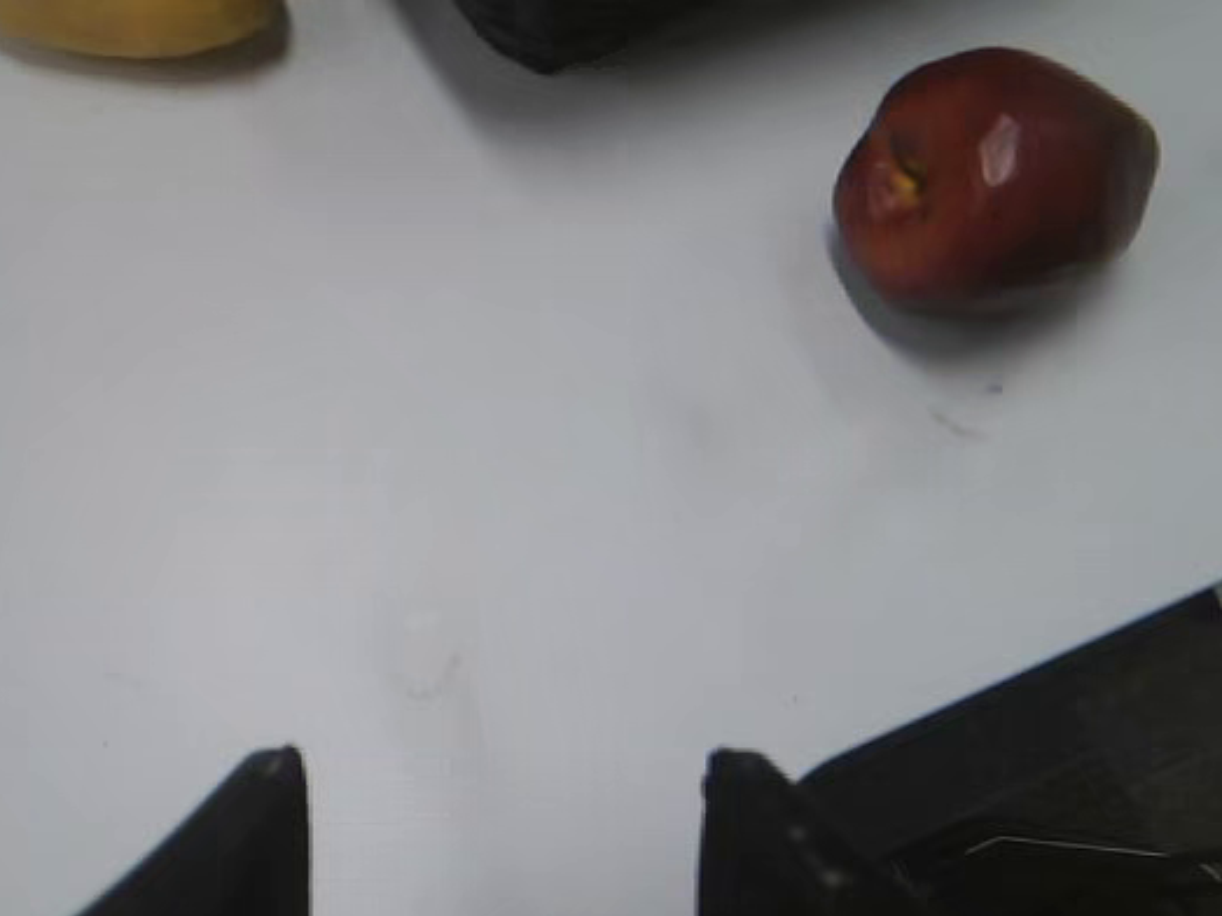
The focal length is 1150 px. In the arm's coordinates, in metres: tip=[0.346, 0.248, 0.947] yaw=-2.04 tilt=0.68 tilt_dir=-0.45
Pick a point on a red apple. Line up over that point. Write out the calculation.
Red apple: at (996, 181)
Where the gripper would land: (495, 866)
Error right in the picture: about 0.129 m
Error up in the picture: about 0.173 m
Picture right, in the arm's axes = (cos(yaw), sin(yaw)) = (cos(-2.04), sin(-2.04)) = (-0.452, -0.892)
Picture up, in the arm's axes = (-sin(yaw), cos(yaw)) = (0.892, -0.452)
Move = error right * picture right + error up * picture up = 0.129 * (-0.452, -0.892) + 0.173 * (0.892, -0.452) = (0.096, -0.193) m
New position = tip + move = (0.346, 0.248) + (0.096, -0.193) = (0.442, 0.055) m
Length of the move = sqrt(0.096^2 + (-0.193)^2) = 0.216 m
Lined up to begin with (within 0.02 m)? 0.216 >= 0.02, so no
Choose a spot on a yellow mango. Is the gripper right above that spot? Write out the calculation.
Yellow mango: at (139, 36)
Where the gripper would land: (495, 866)
Error right in the picture: about -0.118 m
Error up in the picture: about 0.257 m
Picture right, in the arm's axes = (cos(yaw), sin(yaw)) = (cos(-2.04), sin(-2.04)) = (-0.452, -0.892)
Picture up, in the arm's axes = (-sin(yaw), cos(yaw)) = (0.892, -0.452)
Move = error right * picture right + error up * picture up = -0.118 * (-0.452, -0.892) + 0.257 * (0.892, -0.452) = (0.283, -0.011) m
New position = tip + move = (0.346, 0.248) + (0.283, -0.011) = (0.629, 0.237) m
Length of the move = sqrt(0.283^2 + (-0.011)^2) = 0.283 m
Lined up (within 0.02 m)? 0.283 >= 0.02, so no
